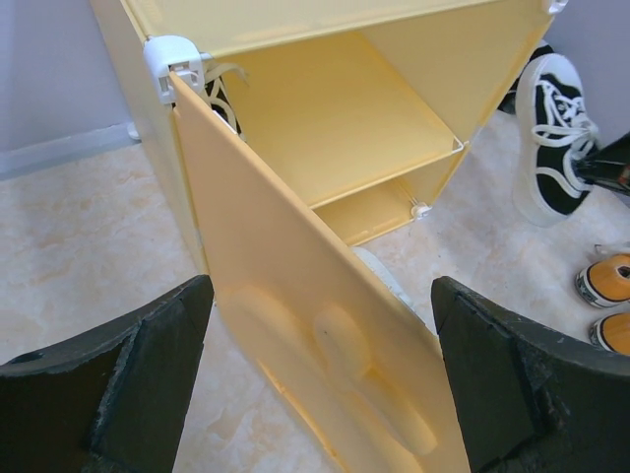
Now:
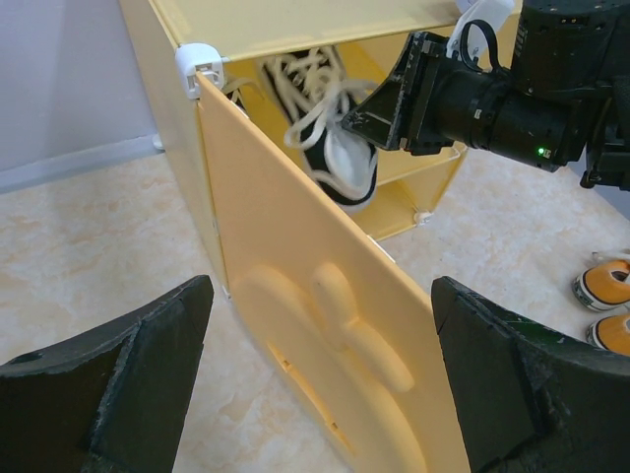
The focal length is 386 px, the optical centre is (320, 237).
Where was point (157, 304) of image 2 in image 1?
on the gripper
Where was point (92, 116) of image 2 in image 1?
[56, 104]
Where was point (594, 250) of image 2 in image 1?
[596, 243]
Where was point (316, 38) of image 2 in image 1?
[313, 28]
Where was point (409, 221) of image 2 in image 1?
[407, 215]
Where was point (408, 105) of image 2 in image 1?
moved
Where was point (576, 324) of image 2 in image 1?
[579, 322]
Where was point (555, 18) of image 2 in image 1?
moved
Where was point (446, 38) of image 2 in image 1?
moved
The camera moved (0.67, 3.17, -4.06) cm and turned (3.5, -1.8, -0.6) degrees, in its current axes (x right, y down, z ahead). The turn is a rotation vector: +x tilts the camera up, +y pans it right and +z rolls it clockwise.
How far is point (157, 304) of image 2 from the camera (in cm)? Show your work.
Match in image 1: it moves with the camera, so can't triangulate
Depth ≈ 11.5 cm
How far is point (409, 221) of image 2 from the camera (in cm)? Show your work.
Match in image 1: (407, 215)
Lens distortion: small
Corrected for the turn = (407, 215) rotated by (-3.5, 1.8, 0.6) degrees = (420, 240)
Disparity in y = 240 - 221 = 19 px
Pixels from centre = 240 - 237 = 3 px
Depth = (focal length × move down - pixels from centre × move ahead) / disparity = (386 × 3.17 - 3 × (-4.06)) / 19 = (1223.62 - (-12.18)) / 19 = 1235.8 / 19 = 65.0 cm
